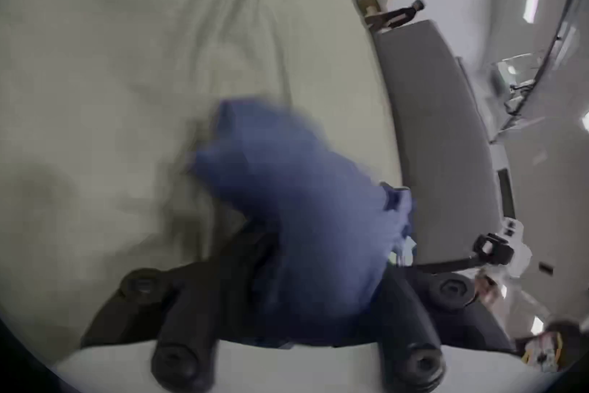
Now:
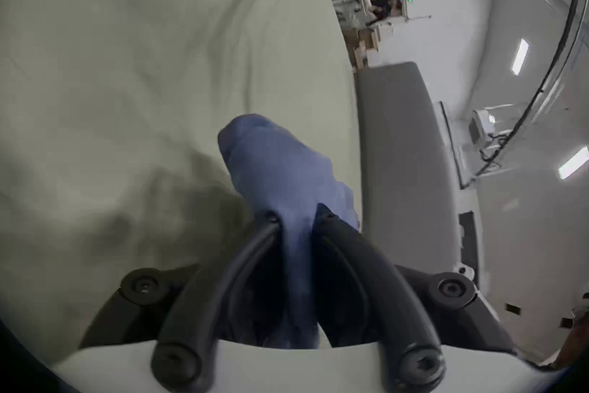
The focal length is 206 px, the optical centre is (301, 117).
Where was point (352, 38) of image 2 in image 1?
[362, 5]
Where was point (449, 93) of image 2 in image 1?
[465, 47]
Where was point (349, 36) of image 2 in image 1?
[360, 4]
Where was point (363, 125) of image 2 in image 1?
[389, 93]
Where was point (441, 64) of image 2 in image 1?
[453, 18]
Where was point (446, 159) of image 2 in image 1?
[480, 118]
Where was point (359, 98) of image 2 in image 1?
[381, 65]
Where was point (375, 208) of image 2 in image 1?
[414, 178]
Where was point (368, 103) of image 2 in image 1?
[391, 69]
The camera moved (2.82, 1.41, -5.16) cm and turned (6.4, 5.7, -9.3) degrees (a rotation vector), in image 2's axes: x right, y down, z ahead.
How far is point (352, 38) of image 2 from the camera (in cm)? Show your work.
Same point in image 1: (362, 5)
Lens distortion: too large to triangulate
Depth ≈ 552.5 cm
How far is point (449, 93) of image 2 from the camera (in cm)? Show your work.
Same point in image 1: (465, 47)
Lens distortion: too large to triangulate
Depth ≈ 787.0 cm
